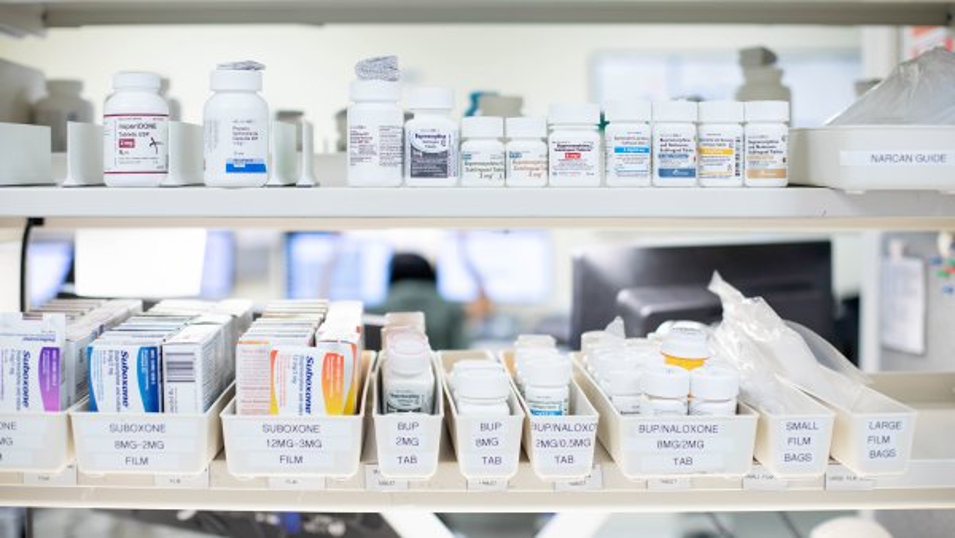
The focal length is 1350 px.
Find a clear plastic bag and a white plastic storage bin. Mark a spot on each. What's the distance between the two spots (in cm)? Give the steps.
Clear plastic bag: at (779, 354), depth ≈ 122.0 cm
White plastic storage bin: at (672, 440), depth ≈ 110.9 cm
Difference in the image plane ≈ 12.9 cm
Depth difference = 122.0 − 110.9 = 11.1 cm
Distance = √(difference in the image plane² + depth difference²) = √(12.9² + 11.1²) = 17.0 cm
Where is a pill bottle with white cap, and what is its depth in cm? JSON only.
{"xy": [236, 128], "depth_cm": 110.1}
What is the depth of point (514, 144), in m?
1.125
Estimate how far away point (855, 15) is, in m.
1.493
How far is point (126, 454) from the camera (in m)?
1.113
